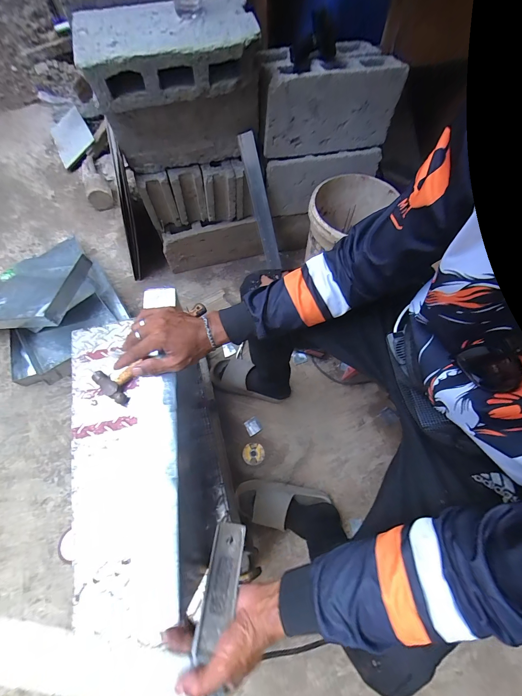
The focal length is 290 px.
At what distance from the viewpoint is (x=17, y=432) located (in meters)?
0.932

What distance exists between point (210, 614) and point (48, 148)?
2.113 meters

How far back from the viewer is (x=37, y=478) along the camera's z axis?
874mm

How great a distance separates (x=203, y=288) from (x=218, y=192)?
0.365 metres

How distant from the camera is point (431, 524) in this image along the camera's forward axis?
32.6cm

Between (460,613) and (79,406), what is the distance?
726mm

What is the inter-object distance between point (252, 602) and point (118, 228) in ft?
4.750

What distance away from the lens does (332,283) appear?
41.3 centimetres

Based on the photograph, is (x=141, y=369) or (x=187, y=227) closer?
(x=141, y=369)

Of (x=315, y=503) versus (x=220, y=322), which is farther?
(x=315, y=503)

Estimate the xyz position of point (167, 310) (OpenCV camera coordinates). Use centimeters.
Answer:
(-14.0, -5.6, 43.2)

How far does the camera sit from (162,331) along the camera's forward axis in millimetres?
398

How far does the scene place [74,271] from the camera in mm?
916

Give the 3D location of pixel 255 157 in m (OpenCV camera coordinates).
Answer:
(-0.018, -0.586, 0.888)

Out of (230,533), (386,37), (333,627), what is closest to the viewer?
(333,627)

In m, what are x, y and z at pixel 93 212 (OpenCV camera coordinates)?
(-0.795, -0.647, 1.375)

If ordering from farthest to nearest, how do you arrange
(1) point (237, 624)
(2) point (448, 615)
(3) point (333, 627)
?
(1) point (237, 624), (3) point (333, 627), (2) point (448, 615)

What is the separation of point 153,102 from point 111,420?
75.5cm

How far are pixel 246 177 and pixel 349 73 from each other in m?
0.378

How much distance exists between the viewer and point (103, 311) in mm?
1020

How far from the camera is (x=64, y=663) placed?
1.169ft

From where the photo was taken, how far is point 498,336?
288 millimetres
